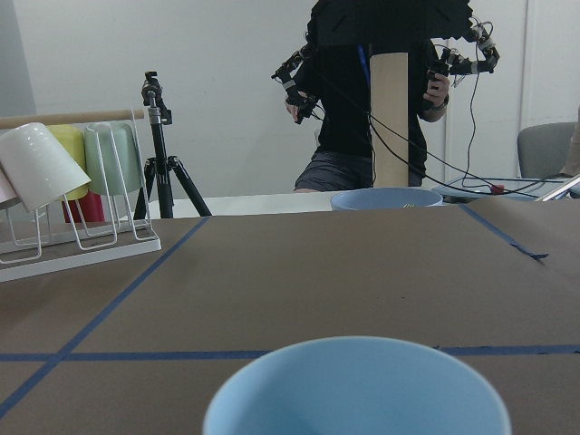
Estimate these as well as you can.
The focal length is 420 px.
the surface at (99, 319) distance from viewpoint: 0.360m
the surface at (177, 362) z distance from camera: 0.289m
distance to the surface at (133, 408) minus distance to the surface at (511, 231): -0.264m
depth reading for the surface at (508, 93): 2.371m
